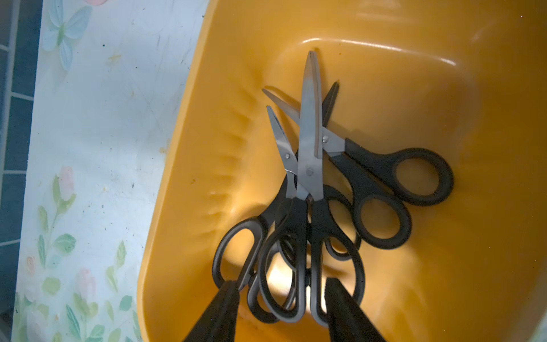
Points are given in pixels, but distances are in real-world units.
point (398,45)–point (88,71) distance	0.343 m
point (102,201) depth estimate	0.235 m
point (132,66) observed depth	0.217 m
farther target (point (65,130), point (130,135))	Point (65,130)
measured depth of point (398,45)	0.123 m
point (88,71) depth from viewpoint	0.245 m
